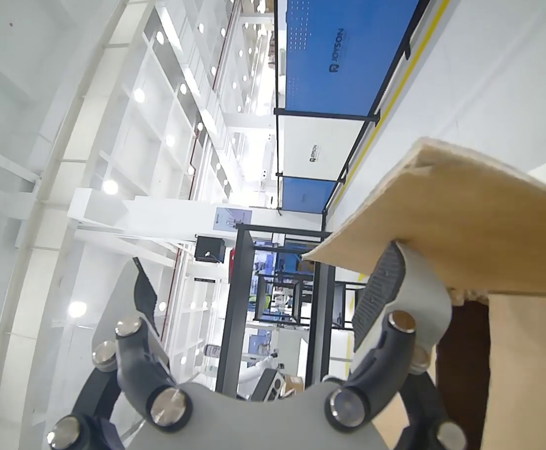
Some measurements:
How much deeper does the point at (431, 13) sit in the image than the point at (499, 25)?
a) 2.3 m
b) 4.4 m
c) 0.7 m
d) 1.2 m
c) 0.7 m
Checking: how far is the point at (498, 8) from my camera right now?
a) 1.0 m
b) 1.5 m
a) 1.0 m
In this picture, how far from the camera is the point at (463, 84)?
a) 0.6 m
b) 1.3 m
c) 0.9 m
b) 1.3 m
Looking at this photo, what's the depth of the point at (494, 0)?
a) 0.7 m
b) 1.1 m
b) 1.1 m
